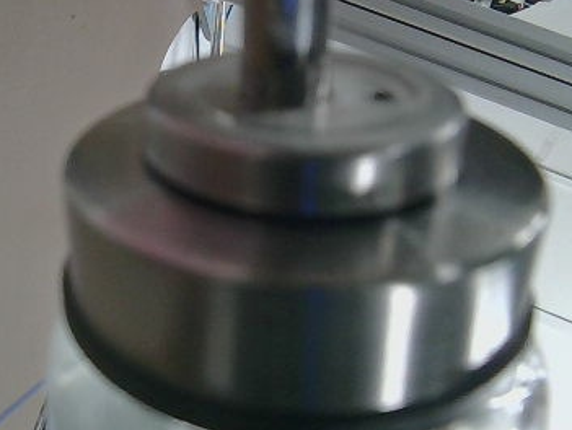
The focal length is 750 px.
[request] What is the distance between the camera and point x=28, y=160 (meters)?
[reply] 0.438
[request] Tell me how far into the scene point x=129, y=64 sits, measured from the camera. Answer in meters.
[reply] 0.551
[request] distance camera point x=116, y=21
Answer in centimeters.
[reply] 48.8
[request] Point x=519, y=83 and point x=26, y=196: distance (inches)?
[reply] 14.4
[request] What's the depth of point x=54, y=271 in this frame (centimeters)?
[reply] 57.5
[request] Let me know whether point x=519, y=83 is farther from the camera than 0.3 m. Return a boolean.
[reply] true
